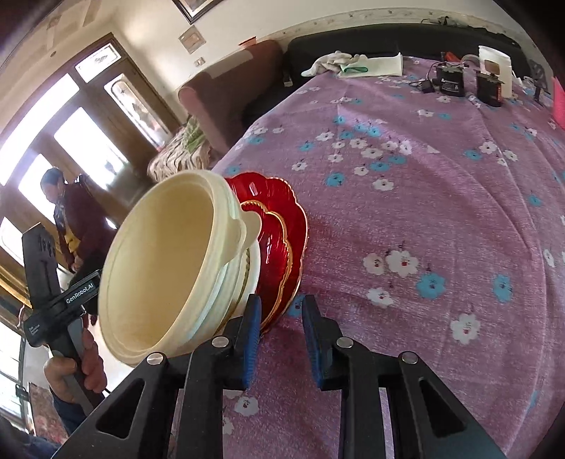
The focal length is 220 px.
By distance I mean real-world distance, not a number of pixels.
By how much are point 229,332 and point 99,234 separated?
1.412 m

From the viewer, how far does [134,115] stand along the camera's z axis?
2154mm

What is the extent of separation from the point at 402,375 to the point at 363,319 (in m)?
0.086

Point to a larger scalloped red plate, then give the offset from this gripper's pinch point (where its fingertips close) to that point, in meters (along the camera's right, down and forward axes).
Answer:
(278,190), offset (-0.001, -0.081, 0.048)

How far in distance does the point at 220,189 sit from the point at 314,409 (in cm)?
15.6

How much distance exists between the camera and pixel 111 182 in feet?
7.172

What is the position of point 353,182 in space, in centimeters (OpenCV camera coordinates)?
(8.1, -6.7, 21.9)

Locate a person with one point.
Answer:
[71,219]

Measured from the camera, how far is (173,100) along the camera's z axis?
238.7 cm

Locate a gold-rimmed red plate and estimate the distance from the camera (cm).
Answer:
[278, 254], 15.4 cm

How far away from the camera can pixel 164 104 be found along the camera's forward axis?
2425mm

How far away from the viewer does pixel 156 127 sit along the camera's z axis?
2.496 m

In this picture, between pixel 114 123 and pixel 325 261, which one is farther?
pixel 114 123

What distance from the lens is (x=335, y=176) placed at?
0.235 meters

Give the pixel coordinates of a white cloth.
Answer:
(332,59)

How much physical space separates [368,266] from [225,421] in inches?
6.78

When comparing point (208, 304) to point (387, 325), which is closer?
point (208, 304)

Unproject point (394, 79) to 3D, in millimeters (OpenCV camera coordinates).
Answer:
(262, -373, 333)

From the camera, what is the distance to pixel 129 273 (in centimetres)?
16.3

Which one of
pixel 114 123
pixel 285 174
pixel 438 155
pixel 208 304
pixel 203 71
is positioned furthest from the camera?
pixel 114 123

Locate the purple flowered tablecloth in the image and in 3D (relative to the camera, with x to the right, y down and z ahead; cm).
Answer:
(423, 197), at (14.0, -4.5, 17.2)

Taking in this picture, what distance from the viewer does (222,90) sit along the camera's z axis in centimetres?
107.6
